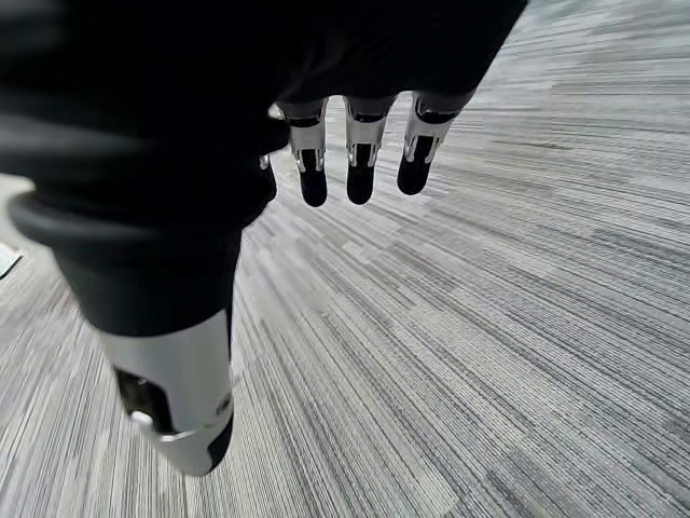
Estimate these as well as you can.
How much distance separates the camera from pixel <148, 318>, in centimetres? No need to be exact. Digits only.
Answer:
7
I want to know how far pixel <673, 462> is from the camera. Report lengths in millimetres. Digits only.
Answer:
303
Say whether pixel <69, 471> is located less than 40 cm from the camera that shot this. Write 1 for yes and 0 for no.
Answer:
0
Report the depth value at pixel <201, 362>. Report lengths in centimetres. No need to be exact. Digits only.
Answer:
9
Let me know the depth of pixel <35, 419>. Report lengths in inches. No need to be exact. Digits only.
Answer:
35
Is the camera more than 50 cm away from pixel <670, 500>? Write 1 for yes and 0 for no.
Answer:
0
